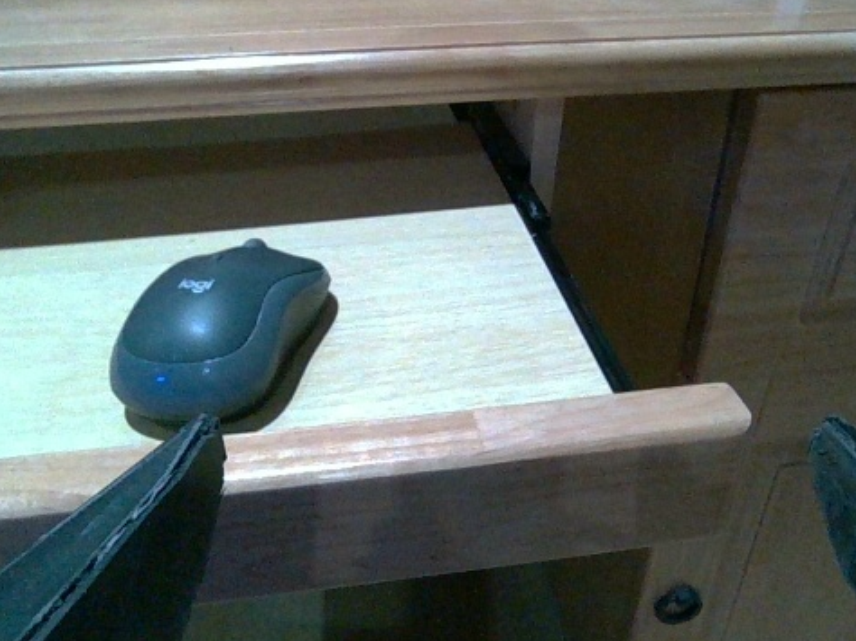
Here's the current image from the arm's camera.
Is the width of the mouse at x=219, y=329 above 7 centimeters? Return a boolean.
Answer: false
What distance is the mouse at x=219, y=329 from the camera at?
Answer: 21.7 centimeters
